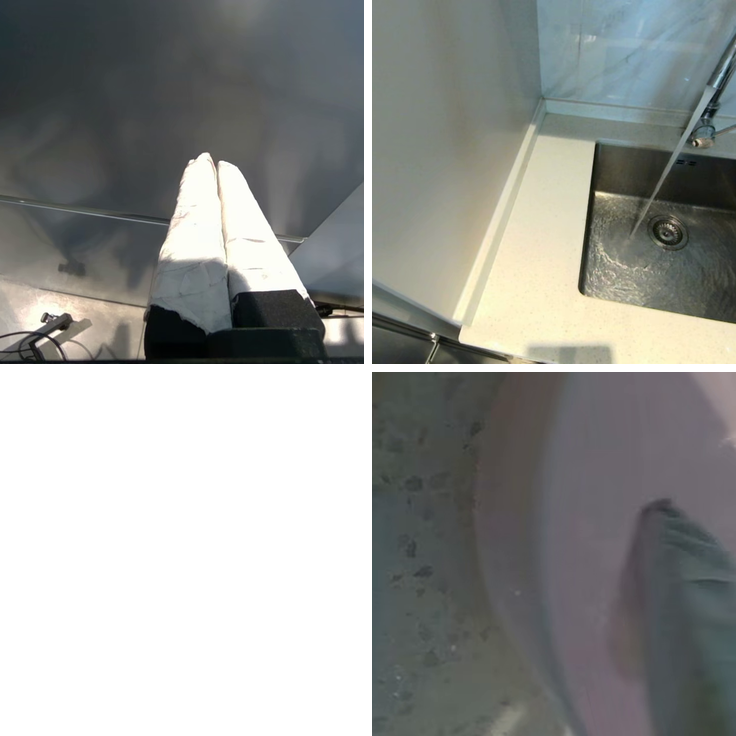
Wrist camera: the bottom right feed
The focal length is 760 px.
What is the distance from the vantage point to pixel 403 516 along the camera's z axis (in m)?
0.153

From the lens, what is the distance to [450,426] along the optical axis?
0.156m

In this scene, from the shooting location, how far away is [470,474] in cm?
15.9

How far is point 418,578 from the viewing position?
157mm

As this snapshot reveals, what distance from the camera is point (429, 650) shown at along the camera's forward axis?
162 millimetres
